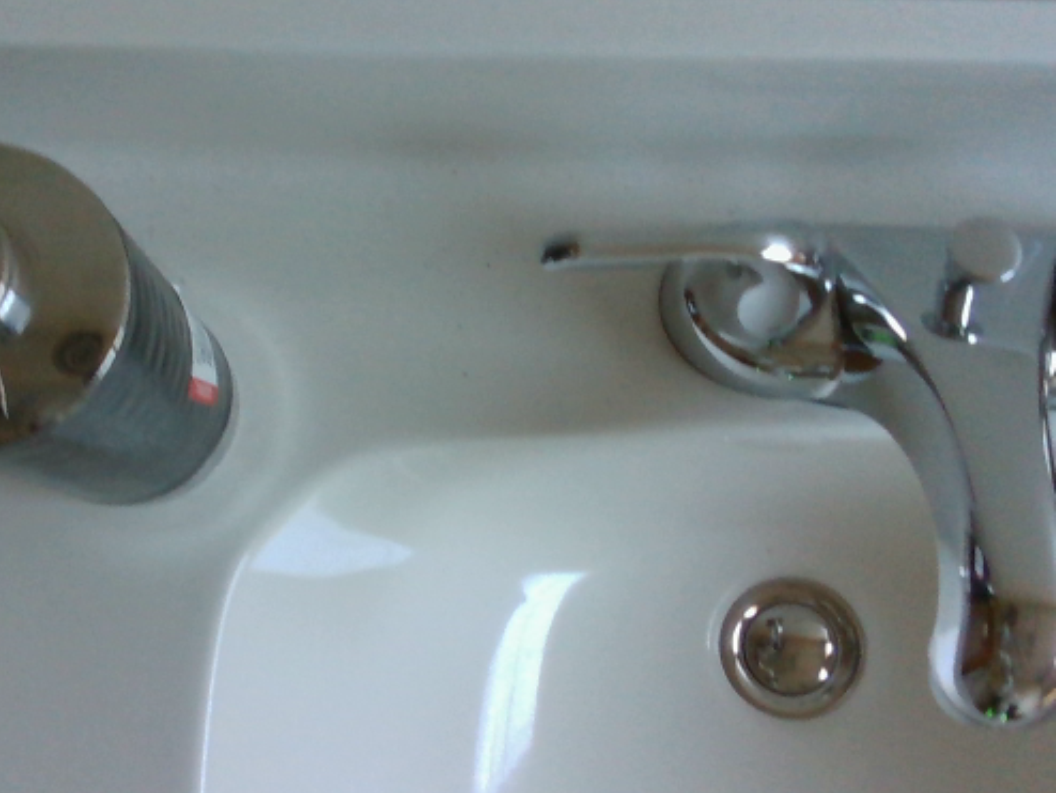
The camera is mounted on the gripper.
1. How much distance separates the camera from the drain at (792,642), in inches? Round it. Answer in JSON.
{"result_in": 20}
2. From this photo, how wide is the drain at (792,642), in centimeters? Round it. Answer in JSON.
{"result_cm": 6}
